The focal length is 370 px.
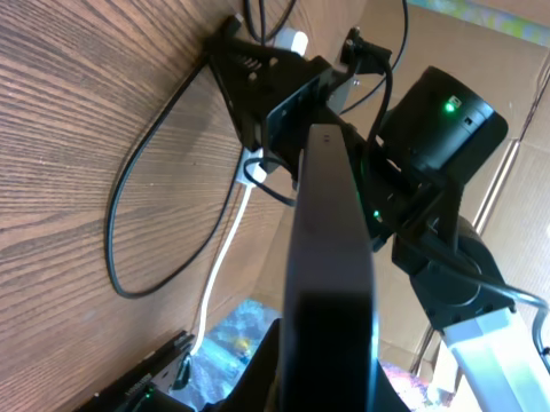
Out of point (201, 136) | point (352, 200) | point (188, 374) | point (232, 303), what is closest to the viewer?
point (352, 200)

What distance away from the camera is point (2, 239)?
8.18 inches

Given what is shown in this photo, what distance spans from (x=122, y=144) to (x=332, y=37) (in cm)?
55.5

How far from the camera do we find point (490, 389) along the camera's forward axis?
0.887 ft

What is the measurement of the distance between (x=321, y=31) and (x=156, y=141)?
0.43 metres

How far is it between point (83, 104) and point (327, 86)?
0.17 meters

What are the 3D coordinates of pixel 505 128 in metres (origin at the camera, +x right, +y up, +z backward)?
(0.153, 0.051, -0.235)

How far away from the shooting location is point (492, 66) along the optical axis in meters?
0.80

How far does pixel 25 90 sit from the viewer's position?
0.19 metres

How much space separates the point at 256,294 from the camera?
96.1 cm

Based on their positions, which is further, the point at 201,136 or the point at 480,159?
the point at 201,136

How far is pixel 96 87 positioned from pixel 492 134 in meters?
0.25

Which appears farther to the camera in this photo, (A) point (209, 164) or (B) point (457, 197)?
(A) point (209, 164)

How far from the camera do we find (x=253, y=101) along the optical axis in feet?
0.88

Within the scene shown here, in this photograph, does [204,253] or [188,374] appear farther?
[188,374]

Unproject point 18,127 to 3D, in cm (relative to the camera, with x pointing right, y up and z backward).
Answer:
(-12.6, 3.9, -19.1)

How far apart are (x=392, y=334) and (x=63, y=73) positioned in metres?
0.87

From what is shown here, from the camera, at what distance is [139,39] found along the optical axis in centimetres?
24.1

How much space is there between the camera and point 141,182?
0.31 m

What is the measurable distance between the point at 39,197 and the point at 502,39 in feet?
3.08

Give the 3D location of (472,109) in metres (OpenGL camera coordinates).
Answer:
(0.128, 0.063, -0.231)

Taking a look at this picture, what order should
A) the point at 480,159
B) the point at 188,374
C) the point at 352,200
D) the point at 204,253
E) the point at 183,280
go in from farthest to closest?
the point at 188,374 > the point at 204,253 > the point at 183,280 > the point at 480,159 > the point at 352,200

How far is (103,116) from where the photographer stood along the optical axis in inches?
9.46
